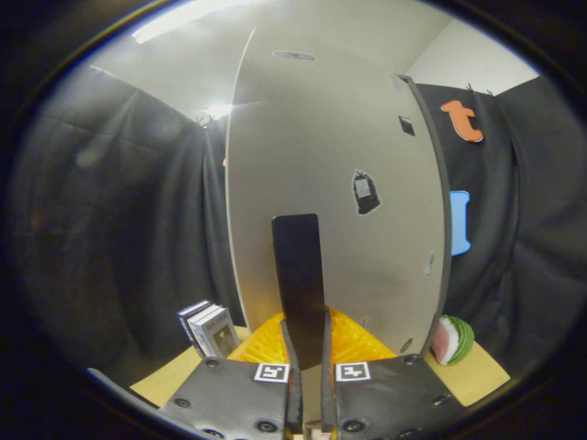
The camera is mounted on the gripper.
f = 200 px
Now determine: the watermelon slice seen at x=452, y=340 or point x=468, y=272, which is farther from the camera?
point x=468, y=272
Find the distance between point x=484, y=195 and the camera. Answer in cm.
approximately 51.9 cm
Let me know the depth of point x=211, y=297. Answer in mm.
approximately 895 mm
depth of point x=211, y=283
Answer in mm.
approximately 919 mm
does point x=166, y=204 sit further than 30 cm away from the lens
yes
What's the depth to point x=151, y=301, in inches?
approximately 22.6 in
